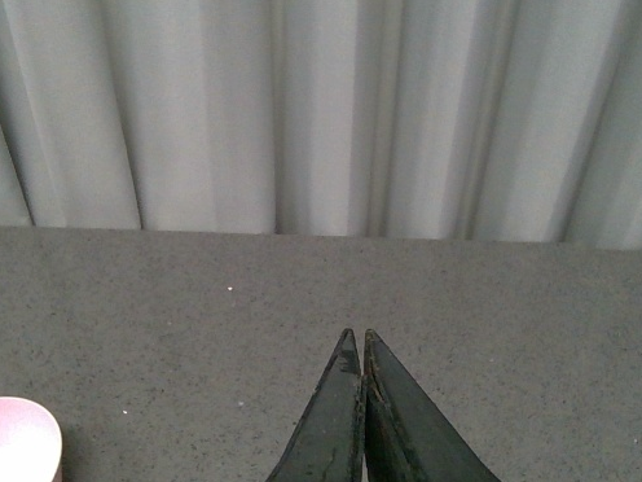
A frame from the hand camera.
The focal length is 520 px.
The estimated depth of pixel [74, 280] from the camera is 57.3cm.
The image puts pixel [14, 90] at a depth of 56.2cm.
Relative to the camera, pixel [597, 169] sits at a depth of 66.9cm.
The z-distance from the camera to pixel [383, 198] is 69.4cm.
